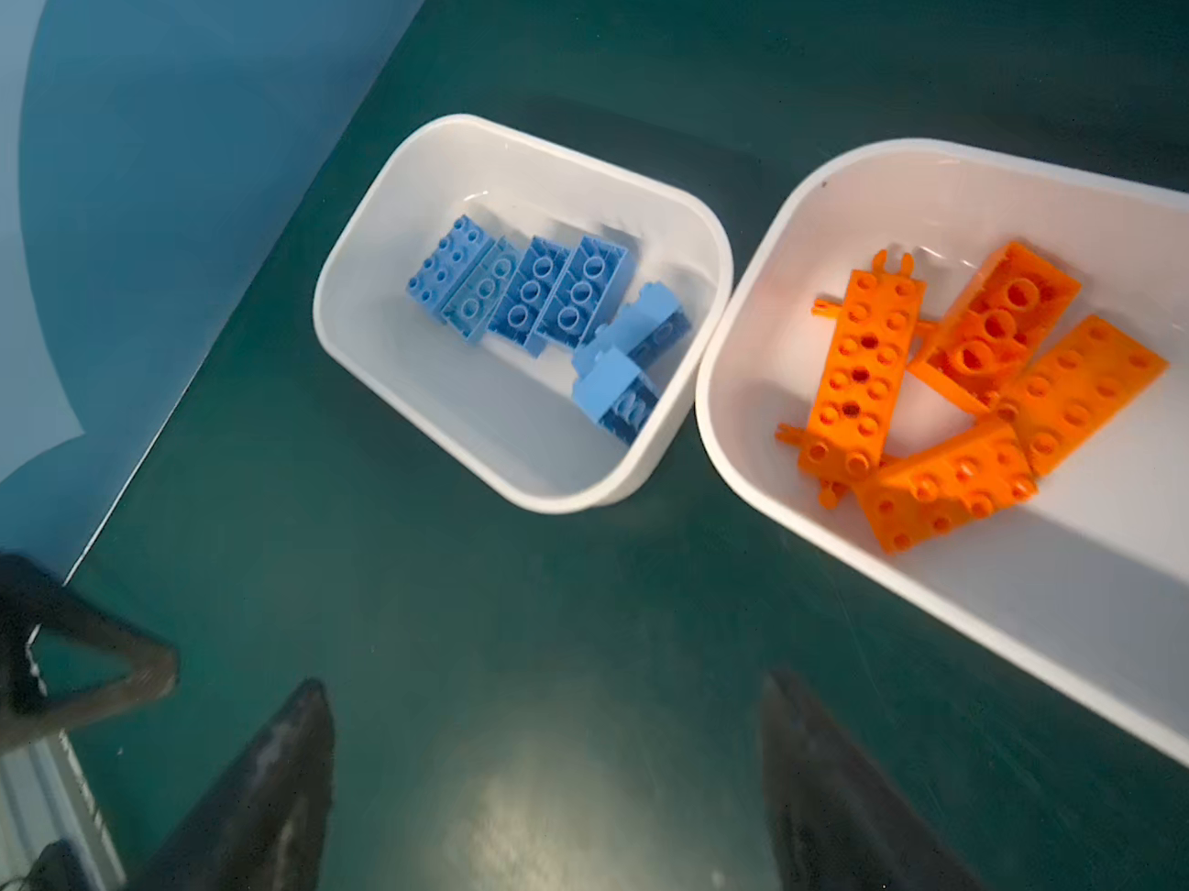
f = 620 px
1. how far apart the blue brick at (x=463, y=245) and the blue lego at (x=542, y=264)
roughly 6.3 centimetres
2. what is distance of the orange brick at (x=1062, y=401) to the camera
roughly 25.4 centimetres
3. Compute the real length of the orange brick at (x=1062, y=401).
roughly 5.9 centimetres
